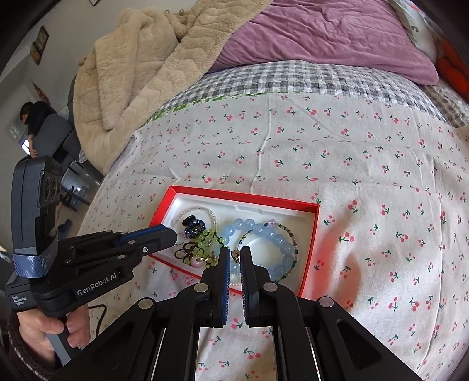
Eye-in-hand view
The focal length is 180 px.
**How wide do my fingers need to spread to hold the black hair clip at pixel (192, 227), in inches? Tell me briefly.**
roughly 0.9 in

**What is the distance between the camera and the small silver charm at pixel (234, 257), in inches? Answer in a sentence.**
It's roughly 6.7 in from the lens.

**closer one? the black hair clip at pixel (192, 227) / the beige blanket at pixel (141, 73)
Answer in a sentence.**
The black hair clip is the nearer one.

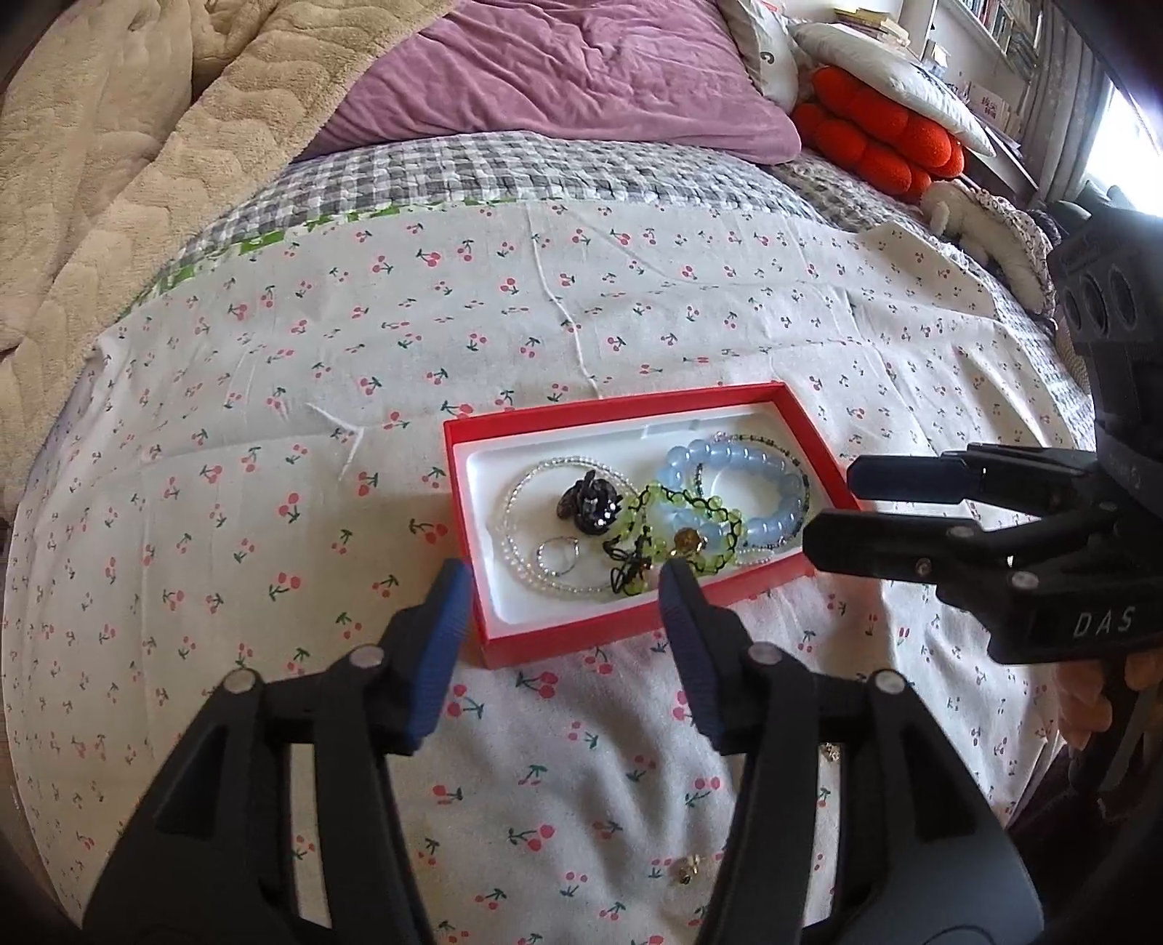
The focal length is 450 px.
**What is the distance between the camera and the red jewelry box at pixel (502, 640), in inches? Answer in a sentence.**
It's roughly 5.3 in from the lens.

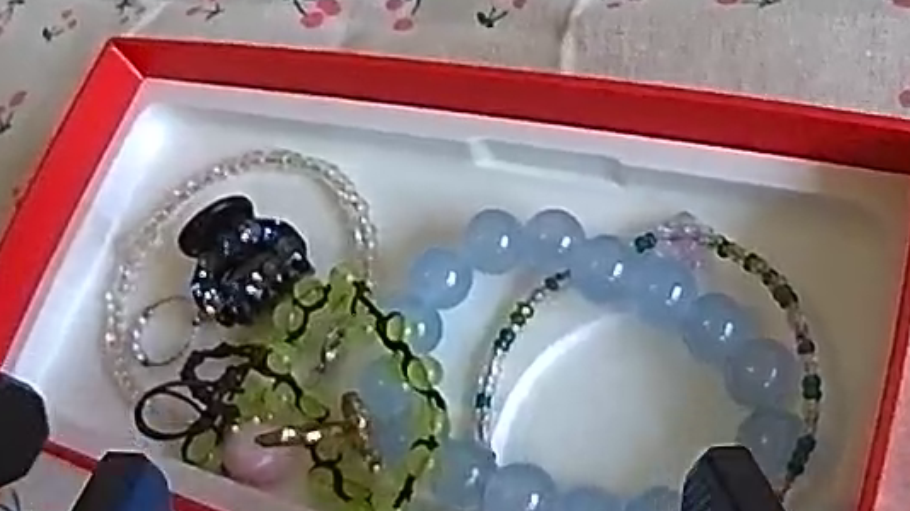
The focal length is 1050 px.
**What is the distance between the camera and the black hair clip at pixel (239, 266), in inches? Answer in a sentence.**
It's roughly 7.8 in from the lens.

